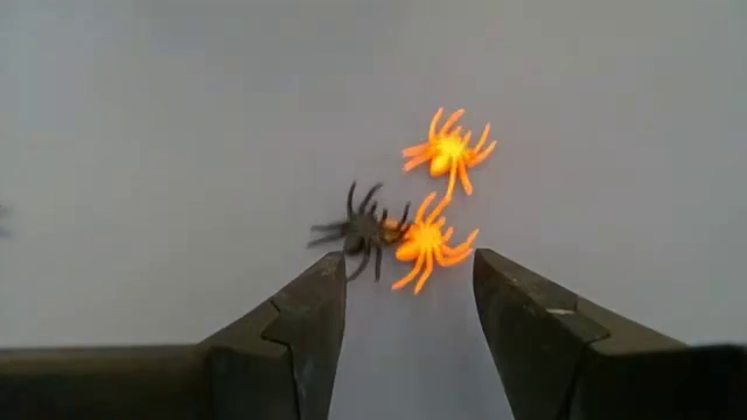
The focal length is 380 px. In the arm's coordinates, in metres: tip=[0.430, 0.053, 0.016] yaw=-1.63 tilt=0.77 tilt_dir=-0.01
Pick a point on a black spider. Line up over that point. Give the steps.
Black spider: pixel (358, 229)
Where the gripper would land: (406, 285)
Error right in the image ≈ -0.016 m
Error up in the image ≈ 0.019 m
Image right, in the arm's axes = (cos(yaw), sin(yaw)) = (cos(-1.63), sin(-1.63)) = (-0.059, -0.998)
Image up, in the arm's axes = (-sin(yaw), cos(yaw)) = (0.998, -0.059)
Move = error right · image right + error up · image up = -0.016 · (-0.059, -0.998) + 0.019 · (0.998, -0.059) = (0.020, 0.015) m
New position = tip + move = (0.430, 0.053) + (0.020, 0.015) = (0.450, 0.068) m
Length of the move = √(0.020² + 0.015²) = 0.025 m
Lined up before moving (within 0.02 m)? 0.025 ≥ 0.02, so no
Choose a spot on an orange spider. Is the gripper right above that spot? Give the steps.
Orange spider: pixel (428, 244)
Where the gripper would land: (406, 285)
Error right in the image ≈ 0.007 m
Error up in the image ≈ 0.013 m
Image right, in the arm's axes = (cos(yaw), sin(yaw)) = (cos(-1.63), sin(-1.63)) = (-0.059, -0.998)
Image up, in the arm's axes = (-sin(yaw), cos(yaw)) = (0.998, -0.059)
Move = error right · image right + error up · image up = 0.007 · (-0.059, -0.998) + 0.013 · (0.998, -0.059) = (0.013, -0.008) m
New position = tip + move = (0.430, 0.053) + (0.013, -0.008) = (0.443, 0.045) m
Length of the move = √(0.013² + (-0.008)²) = 0.015 m
Lined up (within 0.02 m)? 0.015 < 0.02, so yes
